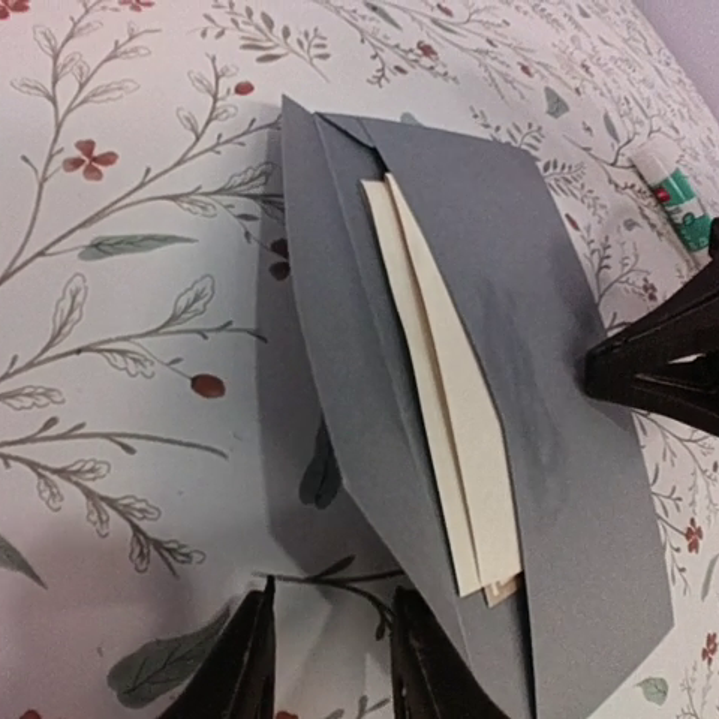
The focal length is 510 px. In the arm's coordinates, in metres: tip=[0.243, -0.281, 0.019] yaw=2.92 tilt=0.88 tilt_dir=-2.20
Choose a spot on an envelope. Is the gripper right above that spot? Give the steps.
Envelope: at (554, 647)
Going straight down, the gripper lands at: (300, 599)
Gap right in the image ≈ 0.084 m
Gap up in the image ≈ -0.025 m
Image right, in the arm's axes = (cos(yaw), sin(yaw)) = (cos(2.92), sin(2.92)) = (-0.976, 0.220)
Image up, in the arm's axes = (-sin(yaw), cos(yaw)) = (-0.220, -0.976)
Move = gap right · image right + gap up · image up = 0.084 · (-0.976, 0.220) + (-0.025) · (-0.220, -0.976) = (-0.076, 0.043) m
New position = tip + move = (0.243, -0.281) + (-0.076, 0.043) = (0.167, -0.238) m
Distance to move = √((-0.076)² + 0.043²) = 0.087 m
Lined up (within 0.02 m)? 0.087 ≥ 0.02, so no
